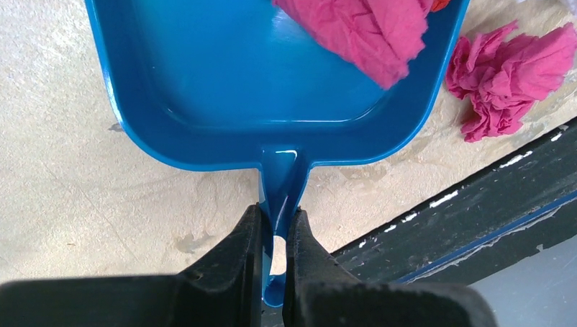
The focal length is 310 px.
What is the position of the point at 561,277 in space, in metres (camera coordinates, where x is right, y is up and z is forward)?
(0.240, -0.100, 0.264)

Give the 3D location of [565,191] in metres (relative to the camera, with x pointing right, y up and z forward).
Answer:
(0.182, -0.018, 0.197)

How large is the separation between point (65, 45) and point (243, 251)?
0.095 meters

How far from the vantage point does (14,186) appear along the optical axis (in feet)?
0.453

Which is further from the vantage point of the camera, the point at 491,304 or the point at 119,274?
the point at 491,304

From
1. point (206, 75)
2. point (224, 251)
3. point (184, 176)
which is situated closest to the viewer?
point (224, 251)

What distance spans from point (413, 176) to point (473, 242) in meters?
0.087

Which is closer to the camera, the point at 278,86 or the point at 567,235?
the point at 278,86

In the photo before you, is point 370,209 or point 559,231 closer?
point 370,209

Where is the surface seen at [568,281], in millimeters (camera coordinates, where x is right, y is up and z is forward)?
(253, -107, 272)

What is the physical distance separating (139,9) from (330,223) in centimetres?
14.2

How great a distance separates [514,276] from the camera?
25.0 centimetres

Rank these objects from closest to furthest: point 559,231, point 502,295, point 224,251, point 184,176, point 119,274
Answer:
1. point 224,251
2. point 184,176
3. point 119,274
4. point 559,231
5. point 502,295

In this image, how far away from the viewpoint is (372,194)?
17.7cm

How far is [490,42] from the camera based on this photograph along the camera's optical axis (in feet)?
0.388

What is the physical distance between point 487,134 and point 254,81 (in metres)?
0.115

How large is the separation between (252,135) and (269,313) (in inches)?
6.25

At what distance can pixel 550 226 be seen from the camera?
215mm

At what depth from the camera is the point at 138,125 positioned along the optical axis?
108 millimetres

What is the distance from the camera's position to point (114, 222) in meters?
0.159

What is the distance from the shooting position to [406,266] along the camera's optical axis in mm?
221

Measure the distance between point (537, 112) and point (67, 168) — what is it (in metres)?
0.233

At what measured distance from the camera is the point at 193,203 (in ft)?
0.525
